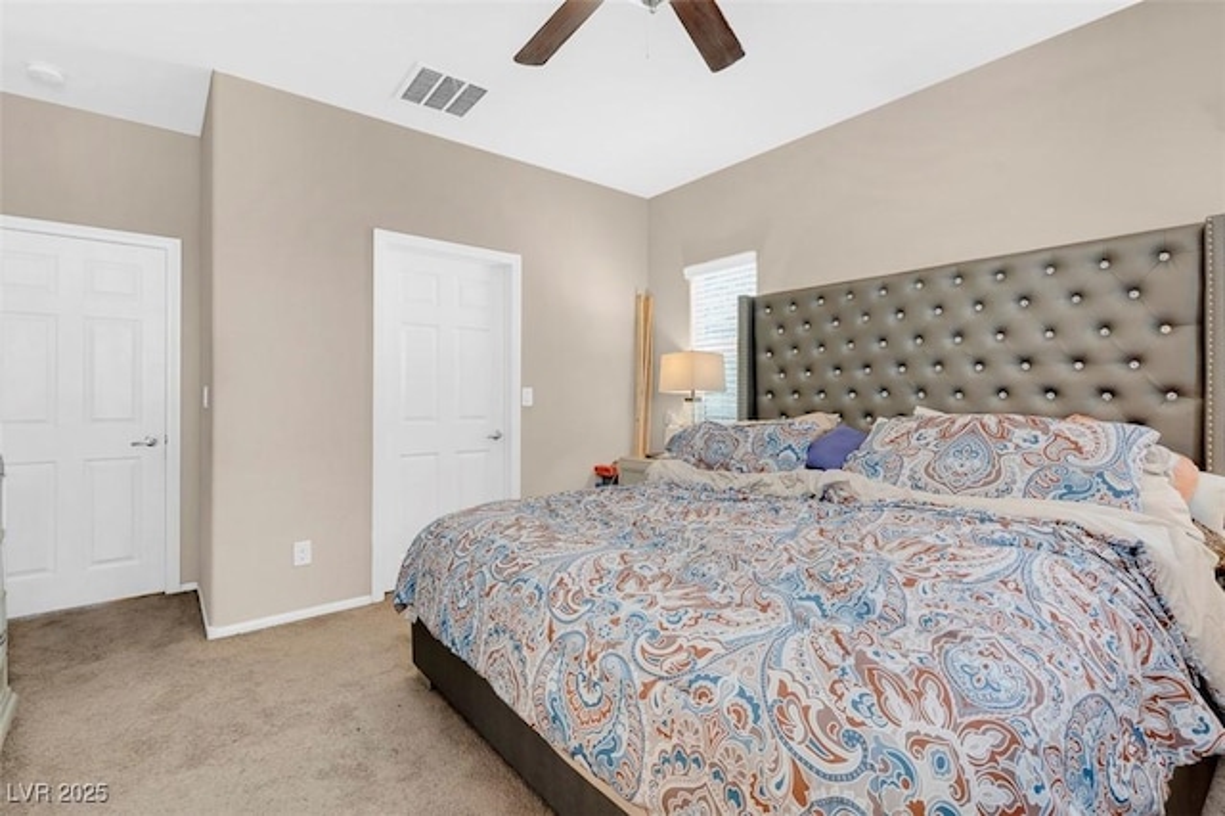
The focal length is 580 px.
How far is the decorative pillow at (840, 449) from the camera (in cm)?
267.2
